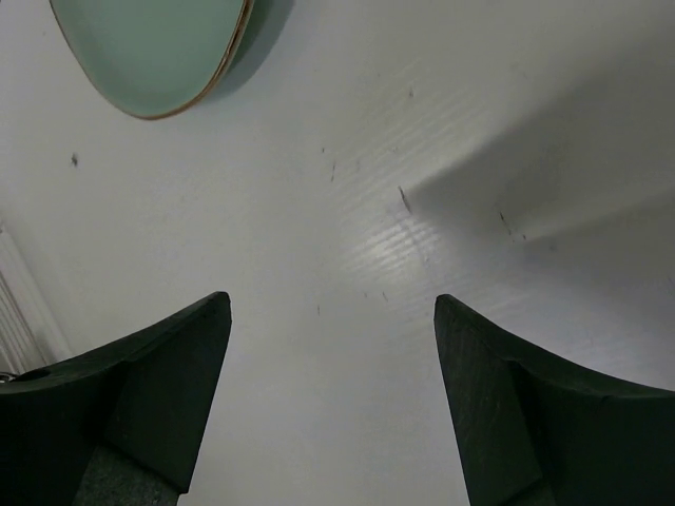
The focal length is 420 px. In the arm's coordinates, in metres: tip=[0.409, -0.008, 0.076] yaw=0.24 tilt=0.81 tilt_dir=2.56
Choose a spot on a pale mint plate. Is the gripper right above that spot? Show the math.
Pale mint plate: at (153, 55)
Spot straight below the gripper: (405, 261)
Gap right in the image ≈ -0.166 m
Gap up in the image ≈ 0.099 m
Image right, in the arm's axes = (cos(yaw), sin(yaw)) = (cos(0.24), sin(0.24)) = (0.971, 0.238)
Image up, in the arm's axes = (-sin(yaw), cos(yaw)) = (-0.238, 0.971)
Move = gap right × image right + gap up × image up = -0.166 × (0.971, 0.238) + 0.099 × (-0.238, 0.971) = (-0.185, 0.057) m
New position = tip + move = (0.409, -0.008) + (-0.185, 0.057) = (0.224, 0.049) m
Length of the move = √((-0.185)² + 0.057²) = 0.194 m
Lined up (within 0.02 m)? 0.194 ≥ 0.02, so no
